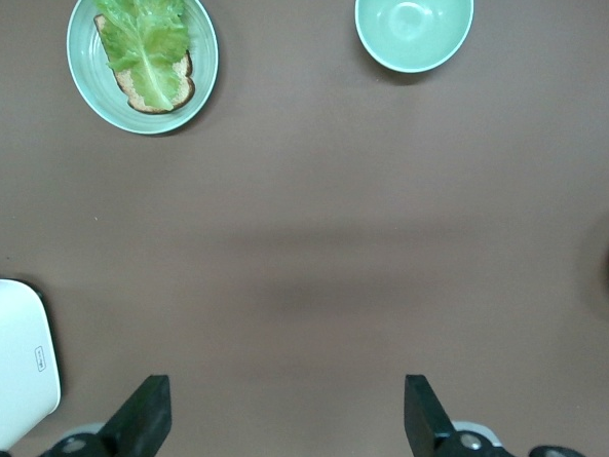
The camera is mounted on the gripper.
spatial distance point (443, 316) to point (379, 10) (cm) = 41.9
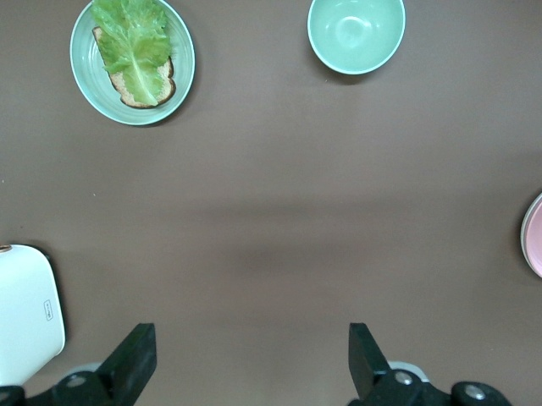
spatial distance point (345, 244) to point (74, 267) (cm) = 50.2
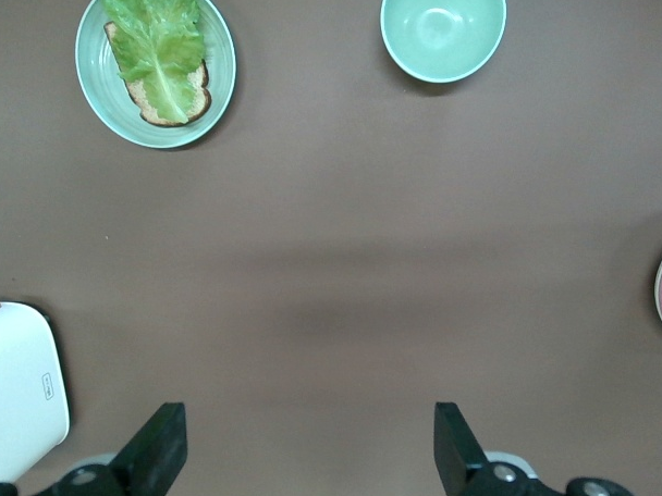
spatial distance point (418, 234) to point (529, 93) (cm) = 21.6
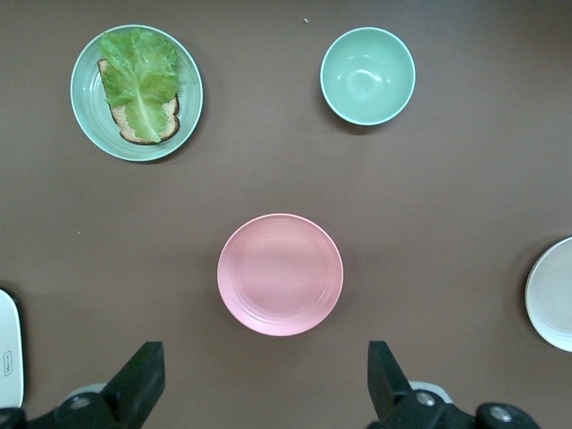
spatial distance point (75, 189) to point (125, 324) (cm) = 23.5
